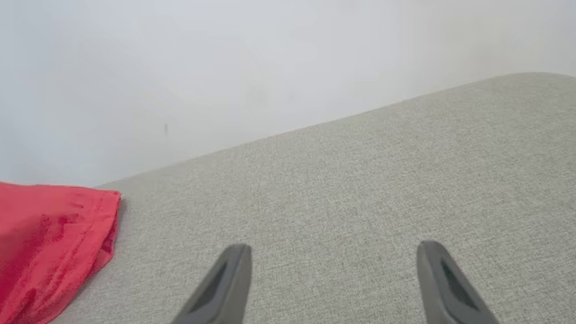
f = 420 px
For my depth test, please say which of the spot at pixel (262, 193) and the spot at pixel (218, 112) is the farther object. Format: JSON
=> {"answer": "spot at pixel (218, 112)"}
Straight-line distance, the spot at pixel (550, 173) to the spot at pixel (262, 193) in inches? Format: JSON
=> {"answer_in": 8.1}
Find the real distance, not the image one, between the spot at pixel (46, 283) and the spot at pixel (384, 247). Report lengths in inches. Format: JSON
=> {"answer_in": 8.2}
